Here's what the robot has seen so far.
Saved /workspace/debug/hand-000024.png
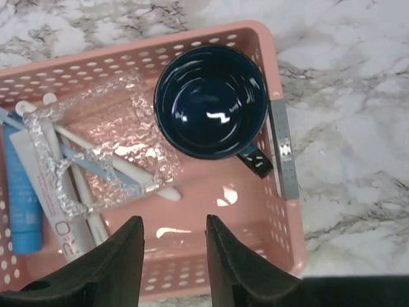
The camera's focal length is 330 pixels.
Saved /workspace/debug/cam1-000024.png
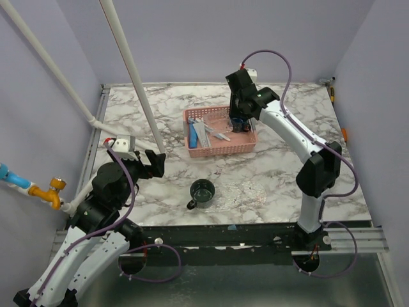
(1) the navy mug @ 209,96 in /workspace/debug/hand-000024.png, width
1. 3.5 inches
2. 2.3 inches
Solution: 1
